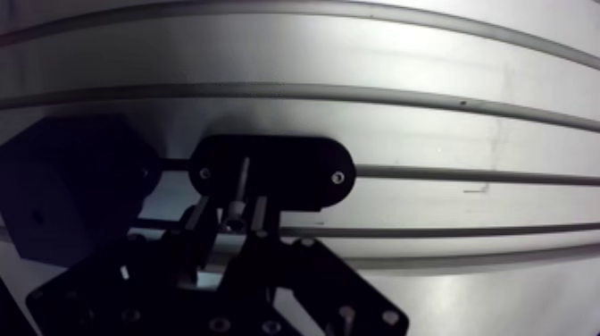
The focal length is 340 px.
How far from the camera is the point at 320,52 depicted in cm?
18.3

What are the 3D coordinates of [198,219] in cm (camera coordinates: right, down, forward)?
(-4.3, 1.8, 14.6)

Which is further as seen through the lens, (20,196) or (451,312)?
(451,312)

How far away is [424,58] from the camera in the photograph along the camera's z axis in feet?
0.599

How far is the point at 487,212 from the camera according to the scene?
0.233 meters

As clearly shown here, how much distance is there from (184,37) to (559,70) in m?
0.249

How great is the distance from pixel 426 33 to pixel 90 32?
20.5 cm

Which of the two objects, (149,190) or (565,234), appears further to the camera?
(565,234)

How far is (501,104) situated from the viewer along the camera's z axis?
20.0 cm

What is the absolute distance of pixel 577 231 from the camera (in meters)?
0.247

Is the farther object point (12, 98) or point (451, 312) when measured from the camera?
point (451, 312)

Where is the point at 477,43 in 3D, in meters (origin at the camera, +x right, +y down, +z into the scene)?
(0.110, -0.082, 0.176)

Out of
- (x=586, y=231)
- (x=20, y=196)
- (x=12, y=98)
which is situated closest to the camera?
(x=20, y=196)

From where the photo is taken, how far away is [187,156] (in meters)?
0.214

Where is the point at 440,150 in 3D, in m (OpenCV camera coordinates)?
(0.094, -0.017, 0.210)

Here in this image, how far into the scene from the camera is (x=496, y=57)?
17.9 cm

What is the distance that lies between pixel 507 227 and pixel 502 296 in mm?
74

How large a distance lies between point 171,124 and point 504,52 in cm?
21.6

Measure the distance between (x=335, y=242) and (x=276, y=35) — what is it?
14.8cm

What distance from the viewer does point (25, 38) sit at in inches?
6.76

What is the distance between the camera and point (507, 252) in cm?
25.4

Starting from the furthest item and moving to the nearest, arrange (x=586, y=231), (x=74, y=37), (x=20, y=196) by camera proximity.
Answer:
(x=586, y=231) > (x=74, y=37) > (x=20, y=196)

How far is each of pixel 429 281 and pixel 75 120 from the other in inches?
11.25
